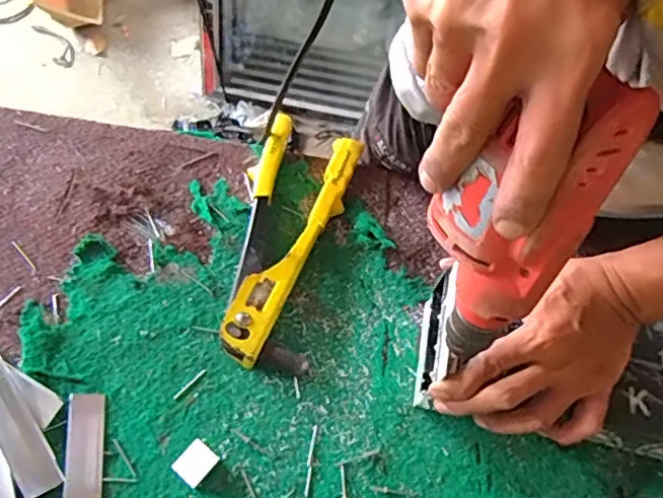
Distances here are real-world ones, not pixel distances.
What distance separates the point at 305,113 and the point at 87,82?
20.89 inches

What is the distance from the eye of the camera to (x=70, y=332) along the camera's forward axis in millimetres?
499

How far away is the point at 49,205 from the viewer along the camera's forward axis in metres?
0.555

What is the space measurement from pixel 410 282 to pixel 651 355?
19.8cm

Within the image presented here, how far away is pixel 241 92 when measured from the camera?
4.734 ft

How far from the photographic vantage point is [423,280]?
1.822 feet

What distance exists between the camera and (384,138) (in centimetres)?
57.8

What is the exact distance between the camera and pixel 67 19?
4.805 feet

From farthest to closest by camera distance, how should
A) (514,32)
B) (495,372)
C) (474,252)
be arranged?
1. (495,372)
2. (474,252)
3. (514,32)

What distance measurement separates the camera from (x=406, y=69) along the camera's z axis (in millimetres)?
476

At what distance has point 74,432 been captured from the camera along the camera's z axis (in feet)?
1.495

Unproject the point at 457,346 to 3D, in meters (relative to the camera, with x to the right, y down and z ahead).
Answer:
(0.082, 0.063, 0.394)

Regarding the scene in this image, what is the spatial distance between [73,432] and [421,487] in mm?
275

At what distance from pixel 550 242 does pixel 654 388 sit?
0.244 meters

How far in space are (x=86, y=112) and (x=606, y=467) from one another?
129.0 cm

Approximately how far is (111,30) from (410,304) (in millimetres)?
1308

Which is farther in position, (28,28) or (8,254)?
(28,28)

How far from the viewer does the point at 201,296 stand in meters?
0.526

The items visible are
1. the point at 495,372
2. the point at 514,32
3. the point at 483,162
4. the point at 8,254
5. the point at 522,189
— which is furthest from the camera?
the point at 8,254

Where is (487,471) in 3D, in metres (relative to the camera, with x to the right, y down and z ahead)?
(0.124, 0.178, 0.483)

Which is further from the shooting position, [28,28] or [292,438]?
[28,28]

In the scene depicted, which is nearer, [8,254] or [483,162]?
[483,162]

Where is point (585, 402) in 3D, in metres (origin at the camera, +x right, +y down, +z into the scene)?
(0.181, 0.109, 0.436)
